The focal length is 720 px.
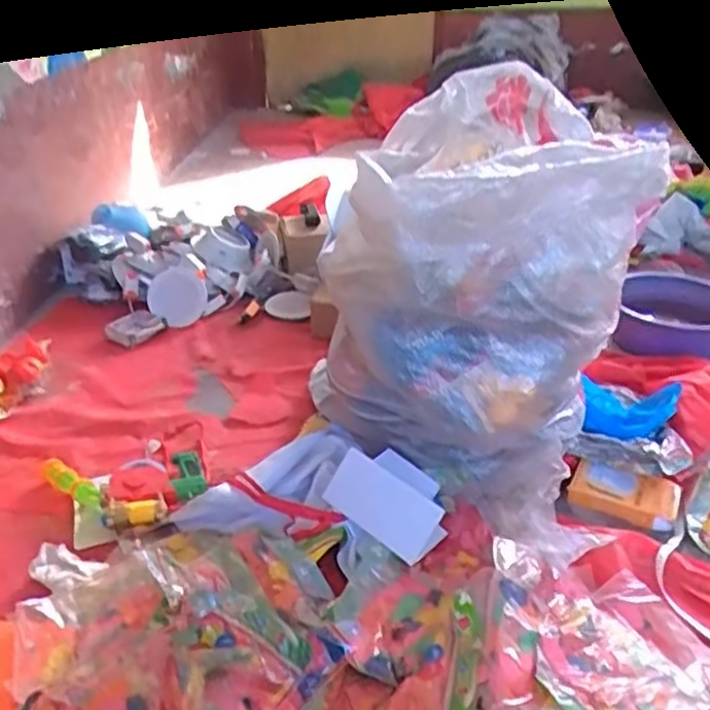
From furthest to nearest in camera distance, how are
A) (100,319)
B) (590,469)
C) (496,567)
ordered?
(100,319), (590,469), (496,567)

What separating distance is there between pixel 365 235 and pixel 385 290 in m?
0.082

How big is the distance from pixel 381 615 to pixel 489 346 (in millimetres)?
390

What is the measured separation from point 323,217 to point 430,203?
1.043 meters

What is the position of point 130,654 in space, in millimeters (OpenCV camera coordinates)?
(-273, 365, 869)

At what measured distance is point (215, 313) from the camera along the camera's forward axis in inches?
68.85

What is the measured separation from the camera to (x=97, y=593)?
3.300 feet

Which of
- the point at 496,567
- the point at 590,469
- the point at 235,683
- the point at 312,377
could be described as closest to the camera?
the point at 235,683

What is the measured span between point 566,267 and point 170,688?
0.707 metres

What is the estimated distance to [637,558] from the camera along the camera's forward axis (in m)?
1.016

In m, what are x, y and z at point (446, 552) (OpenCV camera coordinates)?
(0.133, 0.288, 1.045)

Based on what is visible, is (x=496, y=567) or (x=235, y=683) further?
(x=496, y=567)

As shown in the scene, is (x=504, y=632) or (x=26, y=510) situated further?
(x=26, y=510)

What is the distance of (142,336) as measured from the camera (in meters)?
1.656

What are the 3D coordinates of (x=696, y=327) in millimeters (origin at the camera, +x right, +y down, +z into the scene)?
(746, -60, 1565)

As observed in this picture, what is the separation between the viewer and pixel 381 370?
1020 mm

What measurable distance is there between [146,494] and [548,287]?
0.698 meters

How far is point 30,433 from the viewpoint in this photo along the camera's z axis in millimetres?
1425

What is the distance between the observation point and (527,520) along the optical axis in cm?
104.5

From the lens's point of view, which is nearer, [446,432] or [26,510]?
[446,432]

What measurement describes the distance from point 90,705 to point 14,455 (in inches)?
25.82

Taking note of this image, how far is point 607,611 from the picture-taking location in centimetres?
94.9

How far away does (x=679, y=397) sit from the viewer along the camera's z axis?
122.7cm
